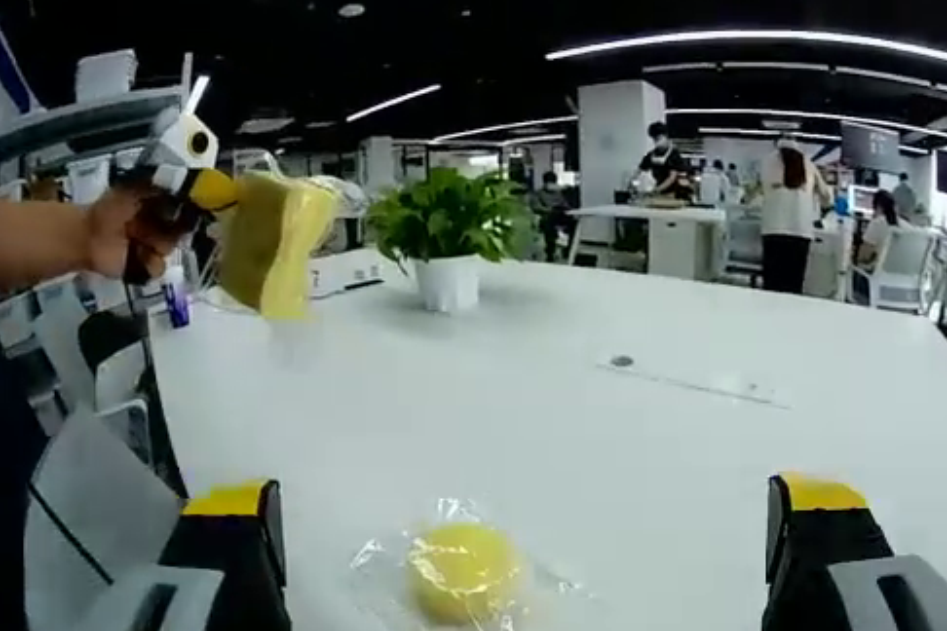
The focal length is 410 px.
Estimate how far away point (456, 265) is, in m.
0.86
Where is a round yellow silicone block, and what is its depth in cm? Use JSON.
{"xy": [462, 567], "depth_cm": 23.6}
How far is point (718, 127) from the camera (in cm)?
540.3
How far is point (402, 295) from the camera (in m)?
1.10
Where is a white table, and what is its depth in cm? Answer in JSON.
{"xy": [718, 429], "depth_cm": 43.6}
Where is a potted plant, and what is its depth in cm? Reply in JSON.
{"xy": [443, 226], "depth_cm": 78.3}
